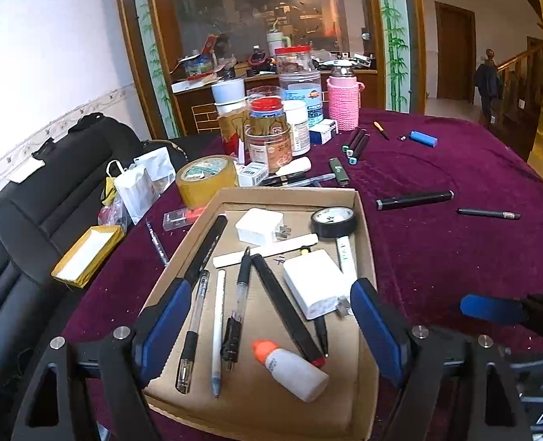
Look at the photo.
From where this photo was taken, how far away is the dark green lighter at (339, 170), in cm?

42.2 cm.

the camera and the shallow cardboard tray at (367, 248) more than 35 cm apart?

No.

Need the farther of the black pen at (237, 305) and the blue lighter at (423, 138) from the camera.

The blue lighter.

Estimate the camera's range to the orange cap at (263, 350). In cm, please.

18.7 cm.

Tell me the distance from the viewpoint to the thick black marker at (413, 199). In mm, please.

333 mm.

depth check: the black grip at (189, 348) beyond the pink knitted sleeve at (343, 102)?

No.

